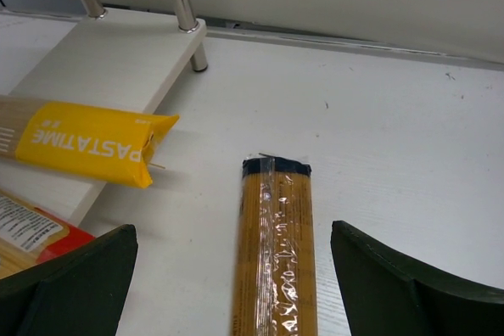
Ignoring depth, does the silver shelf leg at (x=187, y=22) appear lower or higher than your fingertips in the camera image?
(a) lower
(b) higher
b
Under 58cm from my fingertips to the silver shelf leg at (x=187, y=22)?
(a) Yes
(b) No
a
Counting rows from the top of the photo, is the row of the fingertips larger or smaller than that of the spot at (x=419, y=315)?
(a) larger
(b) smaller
b
